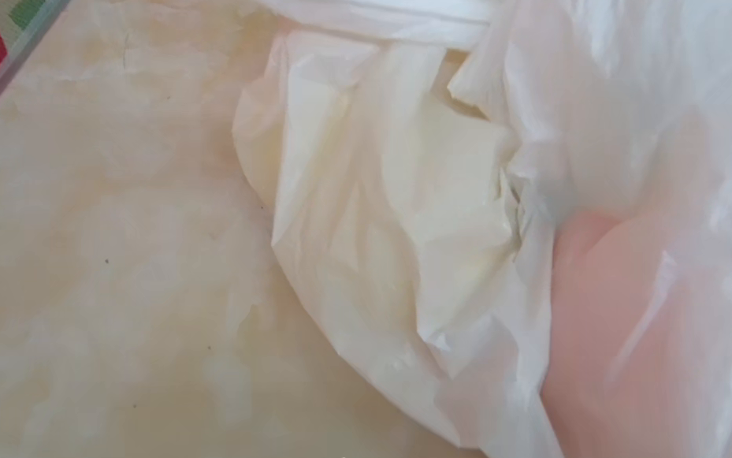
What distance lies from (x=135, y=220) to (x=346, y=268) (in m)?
0.121

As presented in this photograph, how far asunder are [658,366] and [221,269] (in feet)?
0.520

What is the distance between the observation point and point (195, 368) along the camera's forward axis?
0.638 feet

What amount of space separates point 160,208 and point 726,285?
0.688 feet

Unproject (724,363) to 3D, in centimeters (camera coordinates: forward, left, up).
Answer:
(11.6, -7.8, -2.7)

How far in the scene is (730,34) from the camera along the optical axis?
0.386ft

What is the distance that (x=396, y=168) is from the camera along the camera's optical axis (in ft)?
0.501

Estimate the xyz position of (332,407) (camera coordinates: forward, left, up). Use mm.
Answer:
(186, 12, -58)

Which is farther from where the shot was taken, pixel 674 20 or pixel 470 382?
pixel 470 382

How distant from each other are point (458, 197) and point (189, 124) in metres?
0.167

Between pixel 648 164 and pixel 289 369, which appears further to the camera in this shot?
pixel 289 369

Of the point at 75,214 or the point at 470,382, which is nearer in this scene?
the point at 470,382

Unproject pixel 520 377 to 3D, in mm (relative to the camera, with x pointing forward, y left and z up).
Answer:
(144, -42, -37)

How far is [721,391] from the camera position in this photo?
0.115 m

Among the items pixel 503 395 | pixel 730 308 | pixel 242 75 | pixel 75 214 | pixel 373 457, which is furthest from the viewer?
pixel 242 75

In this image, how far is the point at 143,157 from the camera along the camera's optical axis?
254 mm

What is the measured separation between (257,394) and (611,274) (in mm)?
122

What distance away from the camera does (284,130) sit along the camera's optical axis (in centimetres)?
17.6

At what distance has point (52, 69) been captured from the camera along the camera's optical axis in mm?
289

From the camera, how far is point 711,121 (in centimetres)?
11.8

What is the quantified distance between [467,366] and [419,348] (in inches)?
0.58

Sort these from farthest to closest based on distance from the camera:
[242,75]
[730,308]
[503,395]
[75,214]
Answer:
[242,75] > [75,214] > [503,395] > [730,308]

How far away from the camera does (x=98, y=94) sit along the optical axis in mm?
279
